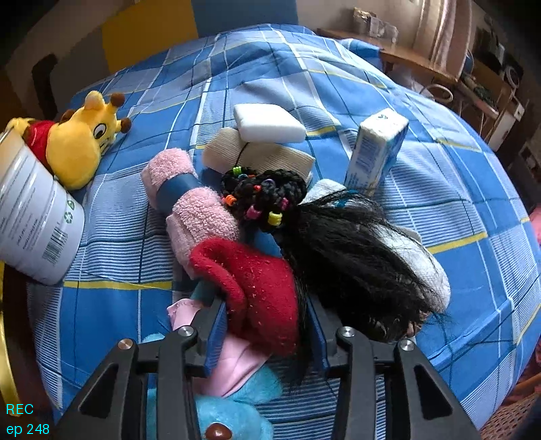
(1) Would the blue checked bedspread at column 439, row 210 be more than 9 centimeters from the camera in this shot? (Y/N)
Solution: Y
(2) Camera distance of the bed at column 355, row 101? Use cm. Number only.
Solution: 24.0
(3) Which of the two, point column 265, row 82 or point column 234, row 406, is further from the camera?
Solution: point column 265, row 82
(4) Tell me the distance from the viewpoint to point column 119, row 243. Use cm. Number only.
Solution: 16.8
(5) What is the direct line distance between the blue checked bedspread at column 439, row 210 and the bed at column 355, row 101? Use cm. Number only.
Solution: 19.7
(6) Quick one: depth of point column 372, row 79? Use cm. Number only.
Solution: 27.2
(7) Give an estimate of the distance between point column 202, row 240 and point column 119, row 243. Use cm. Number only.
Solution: 11.4
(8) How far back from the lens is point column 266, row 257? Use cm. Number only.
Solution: 10.9
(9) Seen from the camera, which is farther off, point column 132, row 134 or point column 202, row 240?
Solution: point column 132, row 134
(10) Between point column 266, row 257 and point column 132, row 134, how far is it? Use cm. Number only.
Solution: 30.5
